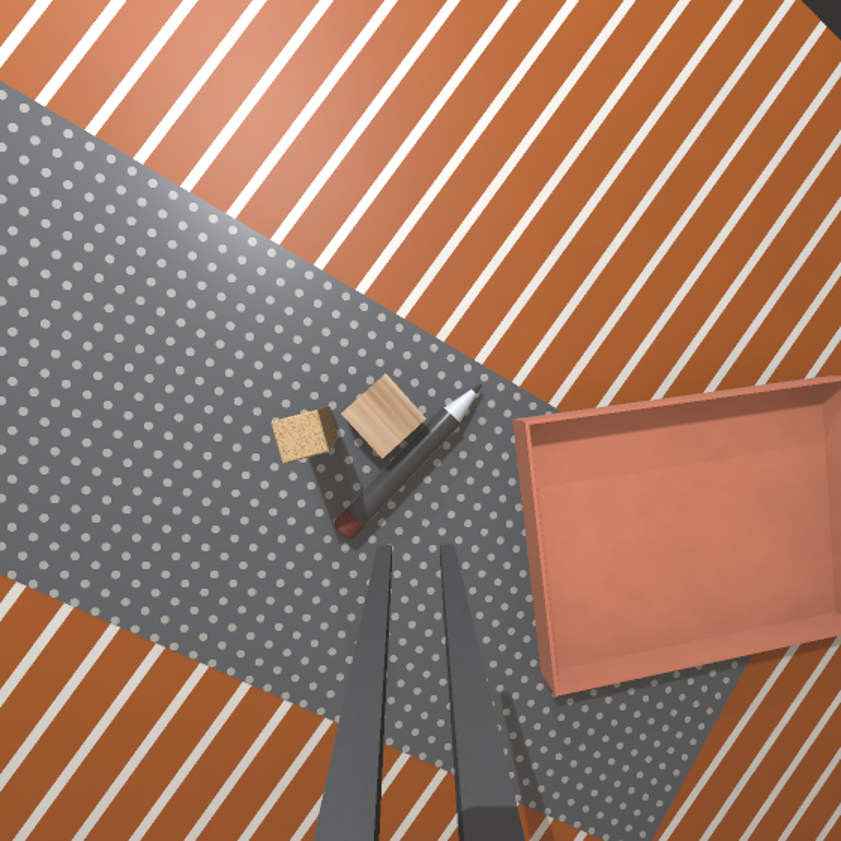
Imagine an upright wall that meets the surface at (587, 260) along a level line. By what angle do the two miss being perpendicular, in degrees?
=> Around 0°.
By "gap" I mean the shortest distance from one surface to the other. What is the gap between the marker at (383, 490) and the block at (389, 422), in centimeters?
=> Around 0.5 cm.
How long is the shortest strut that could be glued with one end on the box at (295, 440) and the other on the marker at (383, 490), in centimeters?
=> Around 3.5 cm.
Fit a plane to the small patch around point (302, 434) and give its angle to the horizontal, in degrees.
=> Around 0°.
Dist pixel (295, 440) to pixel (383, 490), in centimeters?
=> Around 8.3 cm.
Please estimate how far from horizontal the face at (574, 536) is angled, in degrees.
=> Around 0°.
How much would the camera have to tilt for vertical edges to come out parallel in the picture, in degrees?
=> Around 82°.
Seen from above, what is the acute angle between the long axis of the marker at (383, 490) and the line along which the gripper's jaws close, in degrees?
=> Around 46°.
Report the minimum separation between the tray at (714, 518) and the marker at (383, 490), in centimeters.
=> Around 3.2 cm.
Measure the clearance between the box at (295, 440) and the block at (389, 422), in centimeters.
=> Around 0.7 cm.
